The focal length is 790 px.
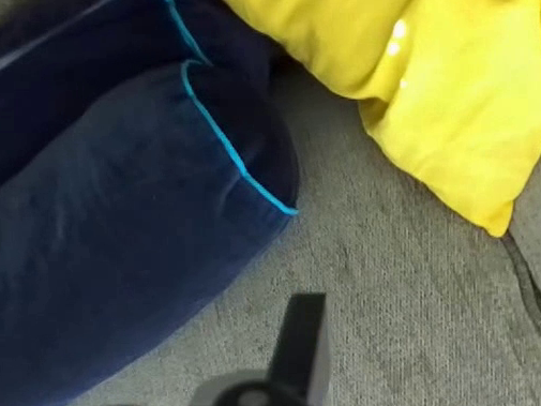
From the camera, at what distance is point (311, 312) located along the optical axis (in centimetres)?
14.5

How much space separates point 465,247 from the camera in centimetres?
61.0

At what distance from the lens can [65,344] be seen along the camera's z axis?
613 millimetres

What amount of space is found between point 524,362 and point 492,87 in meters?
0.209

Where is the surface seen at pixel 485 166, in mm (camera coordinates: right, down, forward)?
(166, -28, 592)

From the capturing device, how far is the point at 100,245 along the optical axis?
0.593 metres

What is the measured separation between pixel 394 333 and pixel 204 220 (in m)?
0.176

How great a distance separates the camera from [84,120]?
2.056 feet

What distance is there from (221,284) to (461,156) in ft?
0.687

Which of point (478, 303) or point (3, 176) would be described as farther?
point (3, 176)

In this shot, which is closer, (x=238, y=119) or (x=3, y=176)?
(x=238, y=119)

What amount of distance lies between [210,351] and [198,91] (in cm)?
23.0

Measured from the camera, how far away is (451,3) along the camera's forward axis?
53.1cm

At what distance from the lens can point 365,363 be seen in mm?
619

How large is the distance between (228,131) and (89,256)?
0.448 feet

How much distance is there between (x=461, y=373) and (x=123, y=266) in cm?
26.4

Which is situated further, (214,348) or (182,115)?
(214,348)

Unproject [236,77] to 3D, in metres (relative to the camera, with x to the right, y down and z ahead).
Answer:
(-0.025, -0.096, 0.615)

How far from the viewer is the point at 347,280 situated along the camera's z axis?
0.642 m

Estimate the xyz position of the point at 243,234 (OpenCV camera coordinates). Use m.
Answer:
(-0.018, 0.023, 0.586)

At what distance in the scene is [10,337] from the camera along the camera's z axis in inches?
24.36
